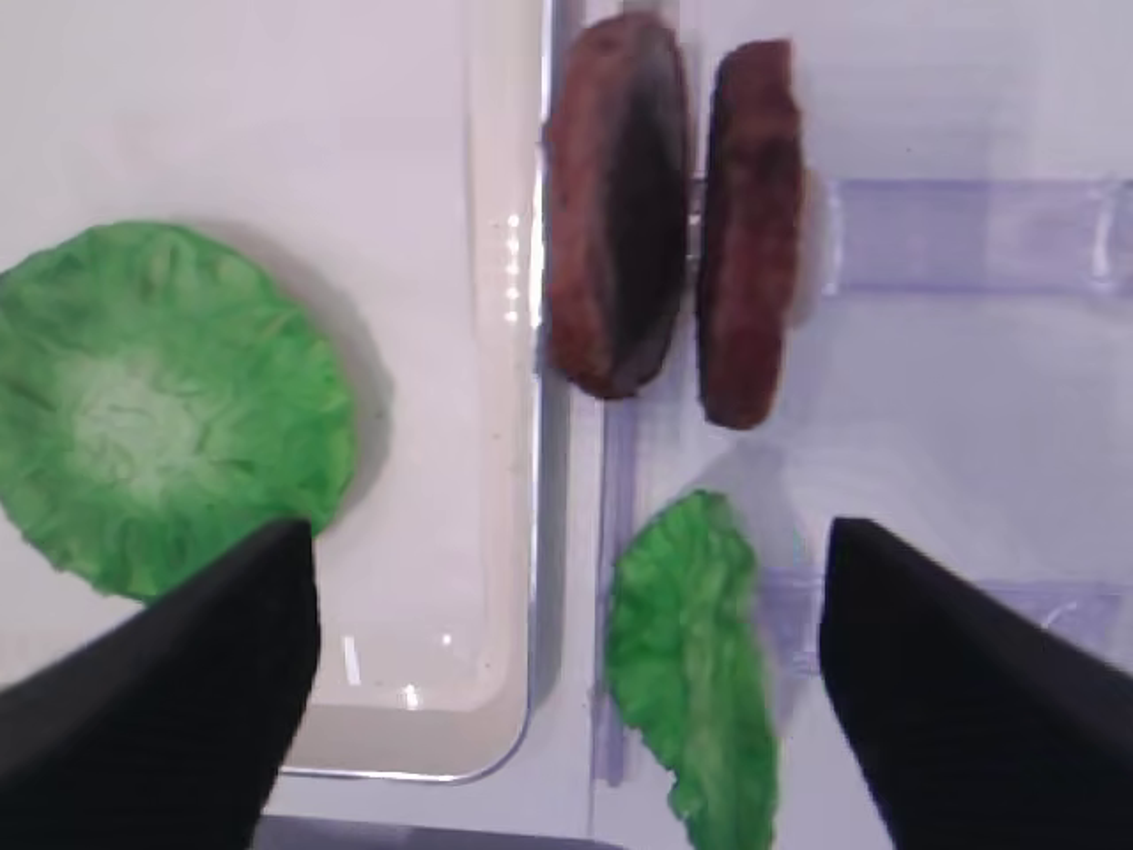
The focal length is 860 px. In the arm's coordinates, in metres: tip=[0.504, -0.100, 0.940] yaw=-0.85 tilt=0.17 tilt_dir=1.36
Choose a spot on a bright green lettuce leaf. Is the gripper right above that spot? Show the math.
Bright green lettuce leaf: at (705, 677)
Where the gripper would land: (604, 413)
Gap right in the picture ~ 0.028 m
Gap up in the picture ~ -0.071 m
Picture right, in the arm's axes = (cos(yaw), sin(yaw)) = (cos(-0.85), sin(-0.85)) = (0.660, -0.751)
Picture up, in the arm's axes = (-sin(yaw), cos(yaw)) = (0.751, 0.660)
Move = gap right * picture right + gap up * picture up = 0.028 * (0.660, -0.751) + (-0.071) * (0.751, 0.660) = (-0.035, -0.068) m
Goal = tip + move = (0.504, -0.100) + (-0.035, -0.068) = (0.469, -0.168) m
Distance to move = sqrt((-0.035)**2 + (-0.068)**2) = 0.076 m
Lined up (within 0.02 m)? 0.076 >= 0.02, so no
